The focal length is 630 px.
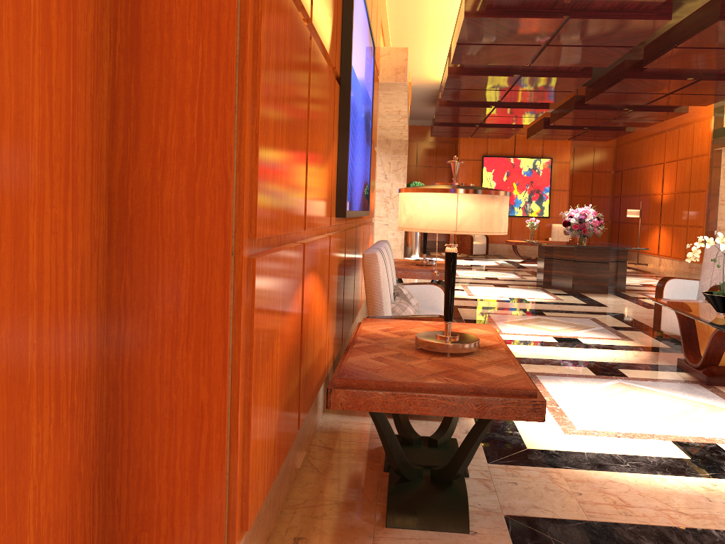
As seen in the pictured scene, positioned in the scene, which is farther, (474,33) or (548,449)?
(474,33)

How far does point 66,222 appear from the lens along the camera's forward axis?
1424 millimetres

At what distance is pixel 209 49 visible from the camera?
1570 millimetres

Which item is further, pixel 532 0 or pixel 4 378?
pixel 532 0

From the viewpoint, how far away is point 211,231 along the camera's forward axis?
62.8 inches

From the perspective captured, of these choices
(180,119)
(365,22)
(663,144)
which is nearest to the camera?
(180,119)

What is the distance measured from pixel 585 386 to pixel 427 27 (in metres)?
7.43

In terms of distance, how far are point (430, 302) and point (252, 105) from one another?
3.73m

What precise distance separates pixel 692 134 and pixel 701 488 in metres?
13.8

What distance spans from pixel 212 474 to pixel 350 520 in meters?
0.94

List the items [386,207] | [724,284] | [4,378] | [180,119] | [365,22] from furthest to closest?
[386,207] > [724,284] > [365,22] > [180,119] > [4,378]

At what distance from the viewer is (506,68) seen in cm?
944

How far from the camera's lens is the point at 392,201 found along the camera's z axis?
45.4 ft

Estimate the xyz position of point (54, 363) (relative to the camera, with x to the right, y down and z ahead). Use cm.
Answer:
(-69, 26, 140)

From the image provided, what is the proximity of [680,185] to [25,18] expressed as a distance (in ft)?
53.3

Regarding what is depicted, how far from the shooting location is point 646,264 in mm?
16219

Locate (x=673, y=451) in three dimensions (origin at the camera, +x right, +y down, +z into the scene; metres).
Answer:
(1.59, 1.05, 3.21)

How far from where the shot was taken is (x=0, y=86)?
3.86 ft

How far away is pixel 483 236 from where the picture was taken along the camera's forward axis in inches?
698

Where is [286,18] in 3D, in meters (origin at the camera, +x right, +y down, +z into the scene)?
(-0.23, -0.71, 1.93)

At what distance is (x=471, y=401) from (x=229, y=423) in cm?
82

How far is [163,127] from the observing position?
62.6 inches

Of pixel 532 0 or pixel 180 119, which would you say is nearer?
pixel 180 119
